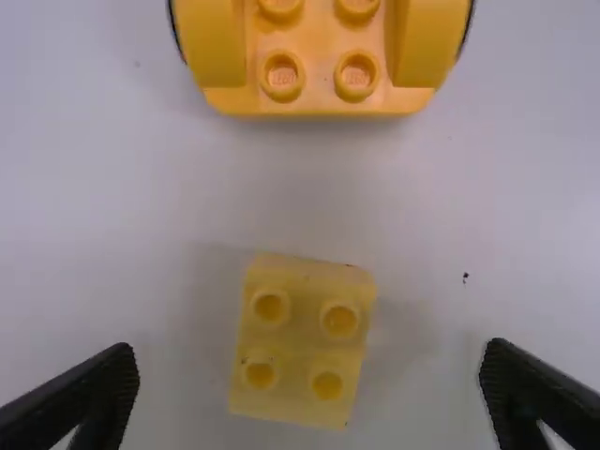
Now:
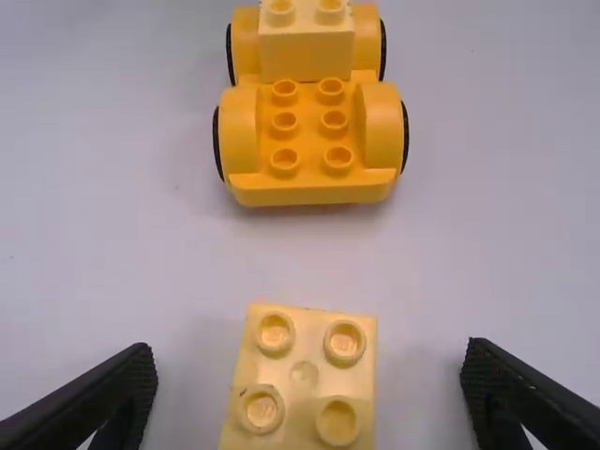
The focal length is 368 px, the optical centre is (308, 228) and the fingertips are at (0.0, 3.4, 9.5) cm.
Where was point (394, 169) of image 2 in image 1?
[433, 88]
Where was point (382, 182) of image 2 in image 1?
[414, 109]
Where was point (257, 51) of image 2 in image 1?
out of view
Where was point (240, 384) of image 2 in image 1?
[241, 353]
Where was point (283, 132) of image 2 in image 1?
[278, 16]
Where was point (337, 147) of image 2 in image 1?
[358, 53]
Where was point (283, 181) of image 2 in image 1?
[278, 103]
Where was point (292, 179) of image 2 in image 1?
[291, 101]
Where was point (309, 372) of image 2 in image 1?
[307, 345]
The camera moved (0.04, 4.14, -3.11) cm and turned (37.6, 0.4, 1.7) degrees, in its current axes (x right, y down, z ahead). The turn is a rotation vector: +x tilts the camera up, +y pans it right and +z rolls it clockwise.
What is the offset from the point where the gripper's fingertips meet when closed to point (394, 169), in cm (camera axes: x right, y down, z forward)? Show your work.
In image 1: (433, 88)
Lens distortion: small
Corrected for the turn = (433, 88) rotated by (-37.6, -0.4, -1.7) degrees = (426, 335)
Parallax in y = 335 - 169 = 166 px
Pixels from centre = 335 - 228 = 107 px
Depth = (focal length * move down - pixels from centre * move ahead) / parallax = (368 * 4.14 - 107 * (-3.11)) / 166 = (1523.52 - (-332.77)) / 166 = 1856.29 / 166 = 11.2 cm
Right of the camera = (x - centre x) * depth / focal length = (394 - 308) * 11.2 / 368 = 2.6 cm
Down from the camera = (y - centre y) * depth / focal length = (169 - 228) * 11.2 / 368 = -1.8 cm
From the fingertips = (right, down, depth) - fingertips = (2.6, -1.8, 11.2) - (0.0, 3.4, 9.5) = (2.6, -5.2, 1.7) cm
Between the fingers? no
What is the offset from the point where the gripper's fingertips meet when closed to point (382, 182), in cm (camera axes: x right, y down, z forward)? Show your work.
In image 1: (414, 109)
Lens distortion: small
Corrected for the turn = (414, 109) rotated by (-37.6, -0.4, -1.7) degrees = (412, 356)
Parallax in y = 356 - 182 = 174 px
Pixels from centre = 356 - 228 = 128 px
Depth = (focal length * move down - pixels from centre * move ahead) / parallax = (368 * 4.14 - 128 * (-3.11)) / 174 = (1523.52 - (-398.08)) / 174 = 1921.6 / 174 = 11.0 cm
Right of the camera = (x - centre x) * depth / focal length = (382 - 308) * 11.0 / 368 = 2.2 cm
Down from the camera = (y - centre y) * depth / focal length = (182 - 228) * 11.0 / 368 = -1.4 cm
From the fingertips = (right, down, depth) - fingertips = (2.2, -1.4, 11.0) - (0.0, 3.4, 9.5) = (2.2, -4.8, 1.5) cm
Between the fingers? no
